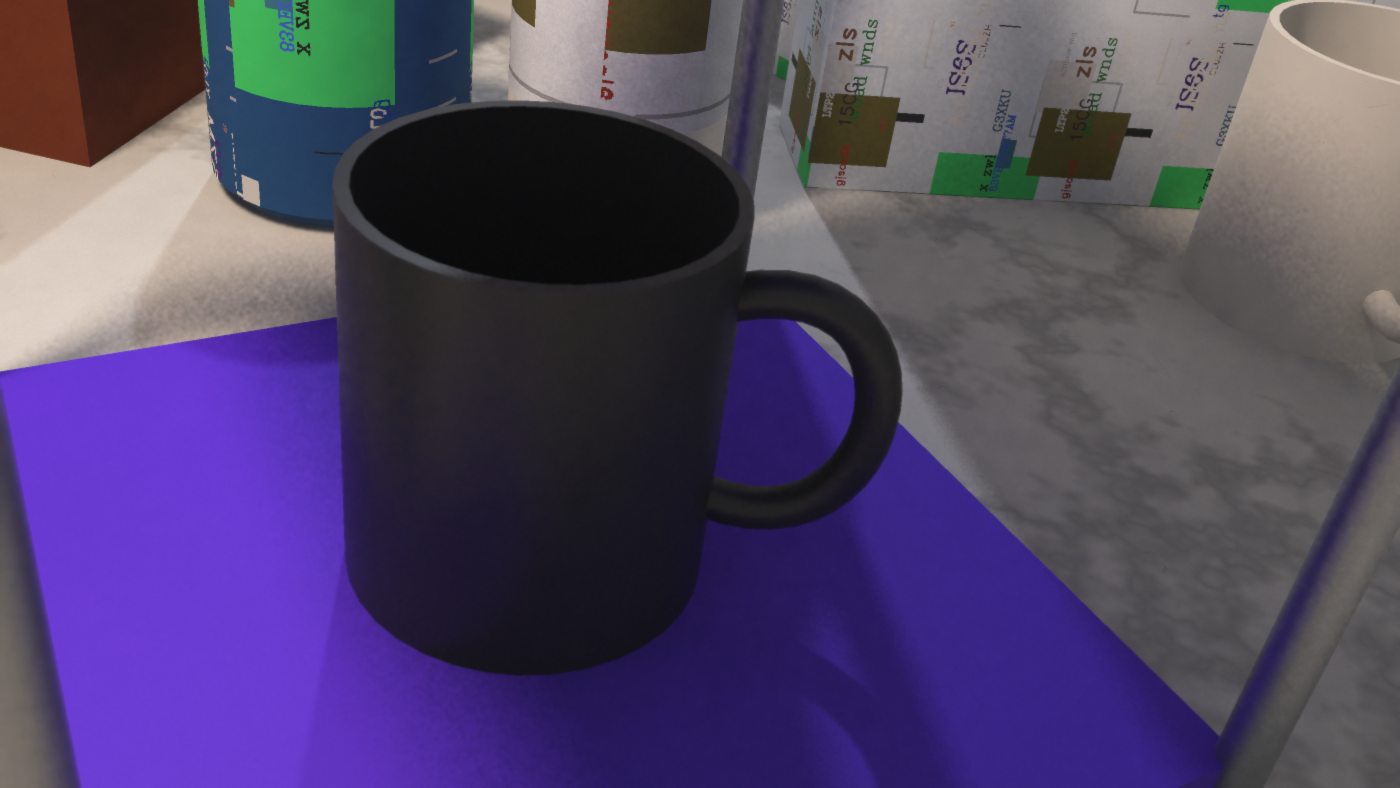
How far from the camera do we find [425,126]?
29.3 cm

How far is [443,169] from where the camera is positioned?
11.91 inches

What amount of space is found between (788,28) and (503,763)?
402 mm

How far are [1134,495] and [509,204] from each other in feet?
0.628

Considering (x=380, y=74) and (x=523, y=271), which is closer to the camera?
(x=523, y=271)

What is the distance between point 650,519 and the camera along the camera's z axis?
281 millimetres

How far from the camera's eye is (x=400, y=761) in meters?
0.270

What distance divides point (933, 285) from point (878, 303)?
1.02 inches

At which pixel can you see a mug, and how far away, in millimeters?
(557, 397), 253 millimeters

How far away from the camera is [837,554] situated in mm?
336

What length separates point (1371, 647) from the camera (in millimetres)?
346

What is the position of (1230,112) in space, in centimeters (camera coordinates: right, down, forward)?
(19.8, -10.5, 52.4)

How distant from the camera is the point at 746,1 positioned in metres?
0.403

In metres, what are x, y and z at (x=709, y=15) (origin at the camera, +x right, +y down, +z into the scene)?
(0.003, -0.117, 0.433)

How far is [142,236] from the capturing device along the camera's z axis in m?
0.438

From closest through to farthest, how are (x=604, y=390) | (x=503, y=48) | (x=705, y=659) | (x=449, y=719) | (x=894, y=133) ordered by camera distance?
(x=604, y=390) → (x=449, y=719) → (x=705, y=659) → (x=894, y=133) → (x=503, y=48)

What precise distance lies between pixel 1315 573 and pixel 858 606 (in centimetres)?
10.0

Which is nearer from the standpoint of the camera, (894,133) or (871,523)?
(871,523)
